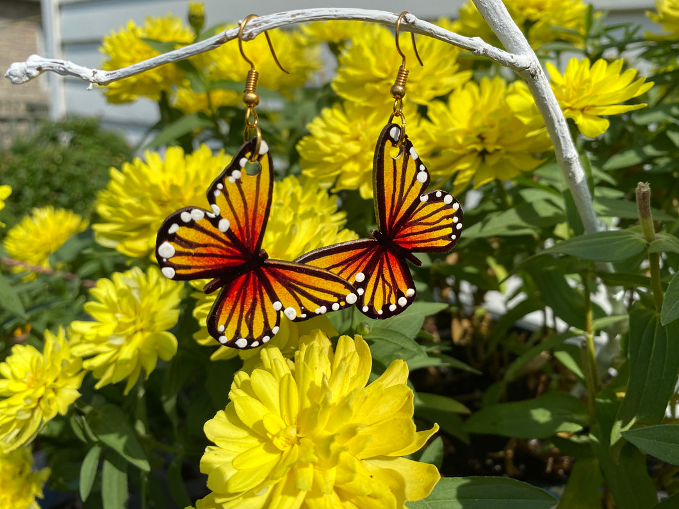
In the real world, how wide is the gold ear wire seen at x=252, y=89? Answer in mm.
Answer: 10mm.
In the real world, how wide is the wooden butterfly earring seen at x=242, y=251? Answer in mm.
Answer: 38mm.
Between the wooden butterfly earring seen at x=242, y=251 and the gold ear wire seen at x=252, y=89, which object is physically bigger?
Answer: The wooden butterfly earring.
